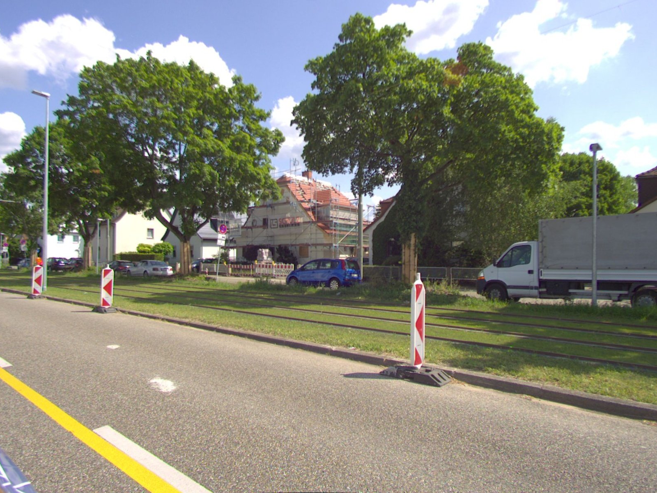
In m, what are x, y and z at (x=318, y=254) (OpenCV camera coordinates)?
(-0.91, 0.69, 37.55)

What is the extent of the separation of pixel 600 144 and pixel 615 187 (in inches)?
1325

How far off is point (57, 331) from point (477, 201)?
1991 centimetres

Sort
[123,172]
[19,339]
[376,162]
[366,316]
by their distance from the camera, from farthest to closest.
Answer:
[123,172] → [376,162] → [366,316] → [19,339]

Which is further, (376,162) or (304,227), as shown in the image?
(304,227)

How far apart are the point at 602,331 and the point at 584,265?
4.75 metres

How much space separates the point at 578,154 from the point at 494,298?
37.0 meters

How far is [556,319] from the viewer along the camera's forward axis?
10.5m

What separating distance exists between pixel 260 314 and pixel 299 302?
3.42 m

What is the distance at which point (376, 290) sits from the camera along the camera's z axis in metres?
15.8

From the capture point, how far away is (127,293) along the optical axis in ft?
59.9

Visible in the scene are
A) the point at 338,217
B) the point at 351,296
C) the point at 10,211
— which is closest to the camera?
the point at 351,296

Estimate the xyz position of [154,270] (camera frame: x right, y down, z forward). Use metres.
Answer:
(-12.78, 1.73, 29.53)

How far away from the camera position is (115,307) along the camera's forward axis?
11863 millimetres

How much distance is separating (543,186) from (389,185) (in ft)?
29.3

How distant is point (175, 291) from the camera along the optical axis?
19062 mm

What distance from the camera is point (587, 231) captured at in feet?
41.9

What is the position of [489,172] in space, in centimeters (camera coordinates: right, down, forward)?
(543, -243, 1408)

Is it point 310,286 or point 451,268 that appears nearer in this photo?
point 310,286

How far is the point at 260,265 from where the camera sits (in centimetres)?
3331

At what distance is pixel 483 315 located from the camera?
37.0 feet

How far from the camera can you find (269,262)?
36903 mm

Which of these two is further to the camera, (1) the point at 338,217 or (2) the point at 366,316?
(1) the point at 338,217
